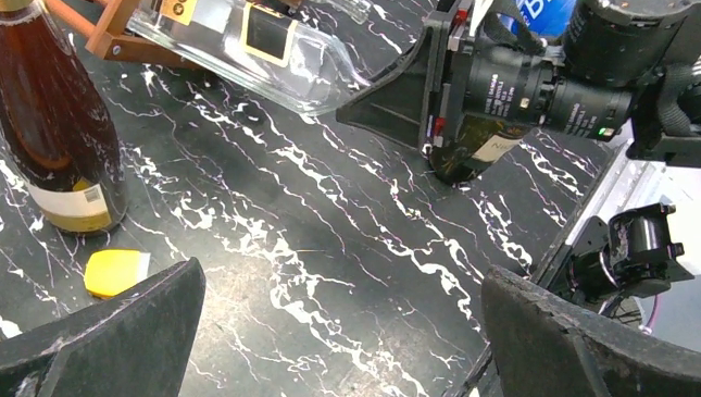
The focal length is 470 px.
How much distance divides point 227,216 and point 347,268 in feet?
0.457

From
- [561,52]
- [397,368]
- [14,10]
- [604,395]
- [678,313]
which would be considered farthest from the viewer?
[678,313]

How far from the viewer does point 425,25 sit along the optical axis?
0.303 m

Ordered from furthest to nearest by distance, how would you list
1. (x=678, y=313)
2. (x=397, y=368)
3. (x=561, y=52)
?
(x=678, y=313), (x=397, y=368), (x=561, y=52)

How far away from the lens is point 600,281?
1.847ft

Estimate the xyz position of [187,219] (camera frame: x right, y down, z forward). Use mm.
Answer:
(-168, 21, 480)

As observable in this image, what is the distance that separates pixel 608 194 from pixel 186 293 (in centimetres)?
71.3

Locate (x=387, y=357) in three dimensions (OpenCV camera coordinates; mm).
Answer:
(38, 165, 485)

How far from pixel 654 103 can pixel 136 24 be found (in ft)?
1.269

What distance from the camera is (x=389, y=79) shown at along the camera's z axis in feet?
1.133

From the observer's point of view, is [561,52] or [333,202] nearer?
[561,52]

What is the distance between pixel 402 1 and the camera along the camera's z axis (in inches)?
28.93

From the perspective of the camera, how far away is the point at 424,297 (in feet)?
1.733

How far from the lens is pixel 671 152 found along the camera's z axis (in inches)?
12.19

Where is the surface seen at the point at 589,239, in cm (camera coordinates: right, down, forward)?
(32.5, 5.6, 63.7)

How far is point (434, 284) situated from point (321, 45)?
0.302 m

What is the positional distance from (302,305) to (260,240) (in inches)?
3.18

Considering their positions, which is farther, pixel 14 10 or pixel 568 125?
pixel 568 125

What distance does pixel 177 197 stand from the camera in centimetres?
48.6

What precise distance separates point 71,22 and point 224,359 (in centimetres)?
31.0

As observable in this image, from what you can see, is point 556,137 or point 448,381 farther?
point 556,137

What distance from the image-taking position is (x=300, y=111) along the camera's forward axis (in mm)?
387

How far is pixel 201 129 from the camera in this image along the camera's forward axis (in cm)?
52.9
